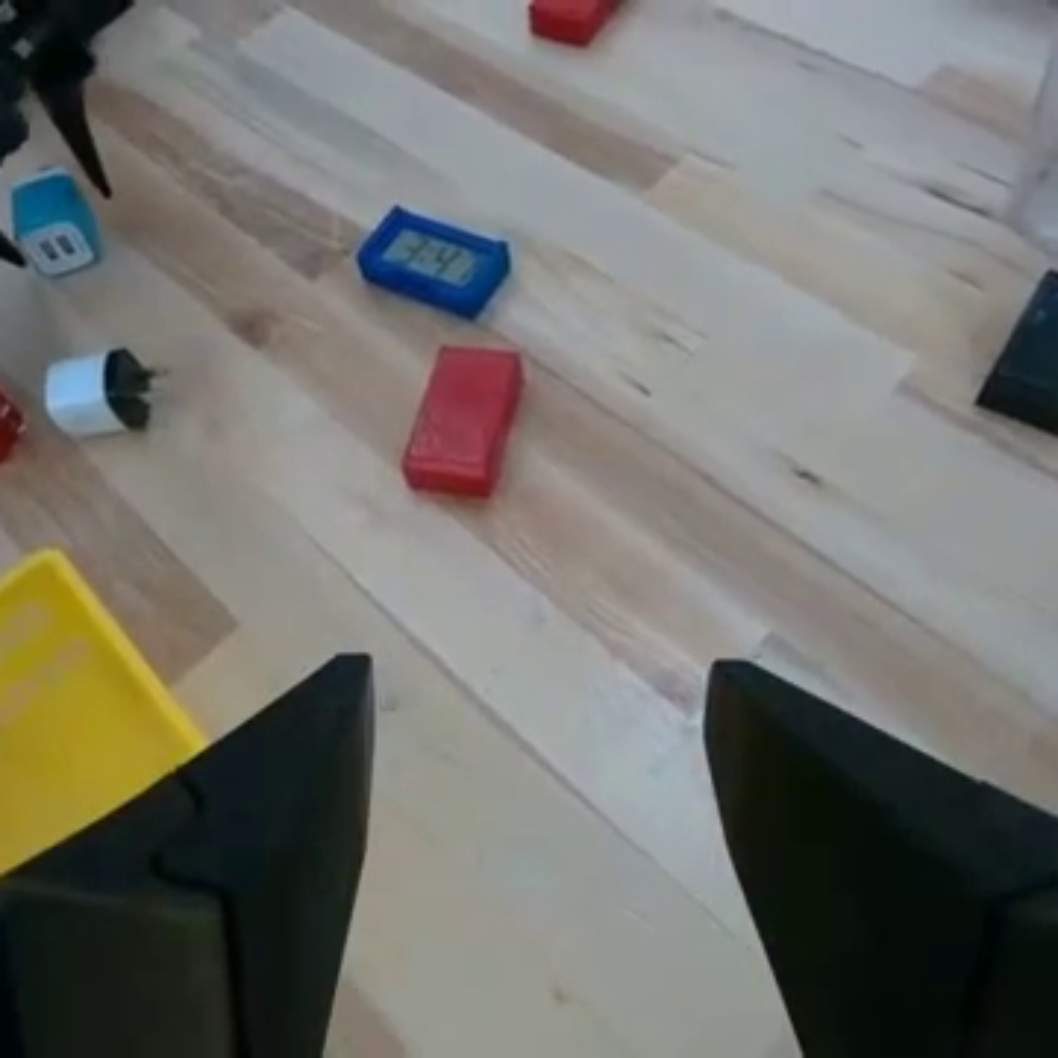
**Question:** If this photo were mirrored left-to-right, would the blue-and-white charger block at (x=51, y=216) appear on the right or left of the red block at (x=468, y=407)?
a: right
b: left
**Answer:** a

**Question:** If a finger tracing straight across the picture must touch the blue-and-white charger block at (x=51, y=216) before the red block at (x=468, y=407), does it start from the right or left?
a: left
b: right
**Answer:** a

